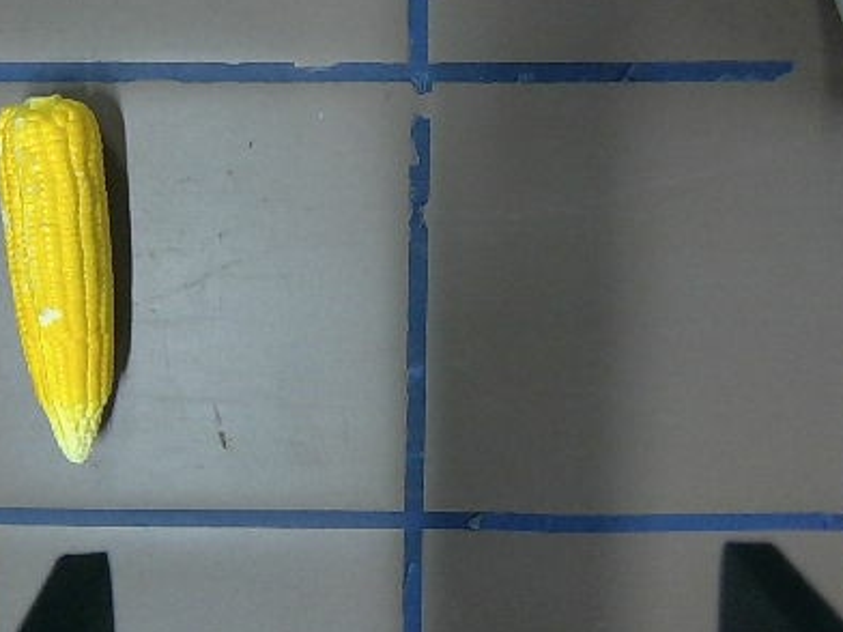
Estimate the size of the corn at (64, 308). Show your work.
True span ≈ 18.7 cm
Endpoints: (42, 97), (81, 460)
Span in the image = √((81 − 42)² + (460 − 97)²) = 365 px
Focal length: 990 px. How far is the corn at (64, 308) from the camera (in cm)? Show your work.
Depth = focal length × true span ÷ span in the image = 990 × 18.7 ÷ 365 = 50.7 cm
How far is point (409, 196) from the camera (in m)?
0.502
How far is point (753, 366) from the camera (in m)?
0.514
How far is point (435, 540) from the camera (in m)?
0.533
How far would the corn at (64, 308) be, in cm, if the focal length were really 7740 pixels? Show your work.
Depth = focal length × true span ÷ span in the image = 7740 × 18.7 ÷ 365 = 396.5 cm
